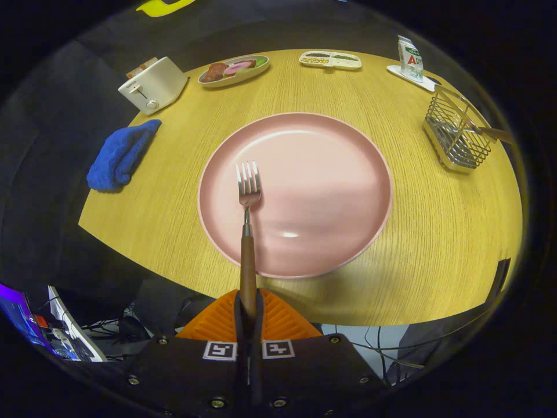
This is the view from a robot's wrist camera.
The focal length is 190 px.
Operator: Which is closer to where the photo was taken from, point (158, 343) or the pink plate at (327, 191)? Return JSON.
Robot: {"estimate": "point (158, 343)"}
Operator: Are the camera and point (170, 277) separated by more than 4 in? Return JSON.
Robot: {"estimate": true}
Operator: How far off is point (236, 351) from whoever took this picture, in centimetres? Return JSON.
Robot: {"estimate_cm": 5.6}
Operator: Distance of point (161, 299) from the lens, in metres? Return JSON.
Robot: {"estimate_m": 0.569}
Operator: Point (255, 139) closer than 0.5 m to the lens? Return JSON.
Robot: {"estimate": true}
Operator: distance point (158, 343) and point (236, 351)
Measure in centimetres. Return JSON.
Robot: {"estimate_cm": 3.6}
